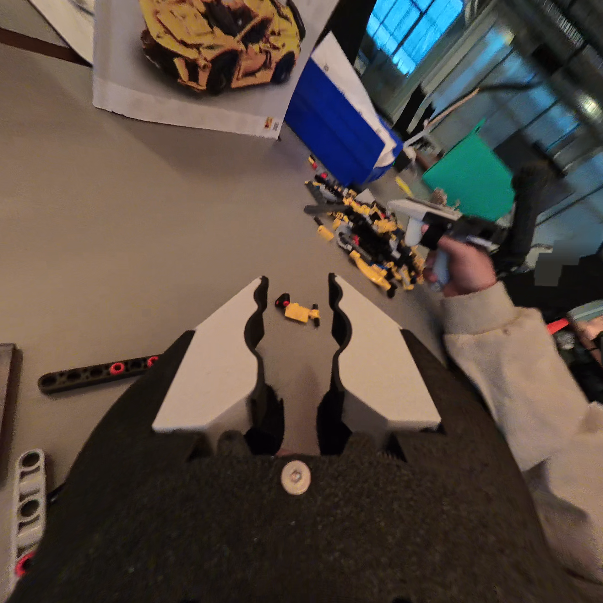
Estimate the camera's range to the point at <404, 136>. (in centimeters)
Around 263.2 cm
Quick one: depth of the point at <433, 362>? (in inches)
Around 3.2 in
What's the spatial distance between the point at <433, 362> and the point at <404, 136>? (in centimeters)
Around 325.4 cm
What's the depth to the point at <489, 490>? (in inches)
Around 2.0 in
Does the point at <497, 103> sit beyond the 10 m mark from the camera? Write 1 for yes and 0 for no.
0
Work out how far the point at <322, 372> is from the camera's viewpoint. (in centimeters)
Around 21.7 cm
